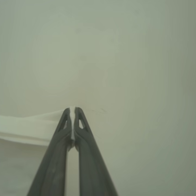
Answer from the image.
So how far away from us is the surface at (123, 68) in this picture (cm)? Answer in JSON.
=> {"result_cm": 38.0}
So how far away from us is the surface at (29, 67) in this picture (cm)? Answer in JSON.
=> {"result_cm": 36.3}
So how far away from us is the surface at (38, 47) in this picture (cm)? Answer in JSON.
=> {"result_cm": 37.0}
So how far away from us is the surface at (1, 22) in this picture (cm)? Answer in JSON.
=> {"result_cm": 36.1}
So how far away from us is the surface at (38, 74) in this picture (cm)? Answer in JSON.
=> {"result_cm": 36.6}
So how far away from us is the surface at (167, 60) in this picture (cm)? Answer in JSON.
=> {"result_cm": 37.6}
